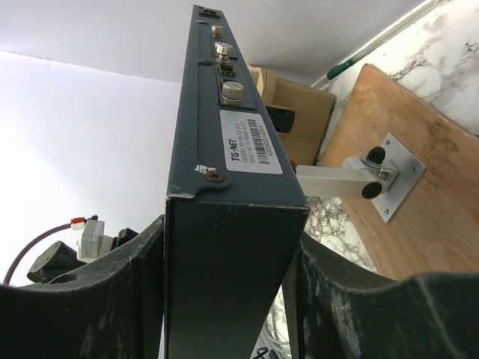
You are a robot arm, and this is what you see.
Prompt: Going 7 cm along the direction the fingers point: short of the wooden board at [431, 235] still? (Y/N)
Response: Y

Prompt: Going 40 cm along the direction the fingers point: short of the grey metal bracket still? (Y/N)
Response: N

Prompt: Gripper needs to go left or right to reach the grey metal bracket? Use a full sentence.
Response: Relative to my fingers, the grey metal bracket is on my right.

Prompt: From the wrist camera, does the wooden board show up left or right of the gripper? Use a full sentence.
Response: To reach the wooden board, the hand has to go right.

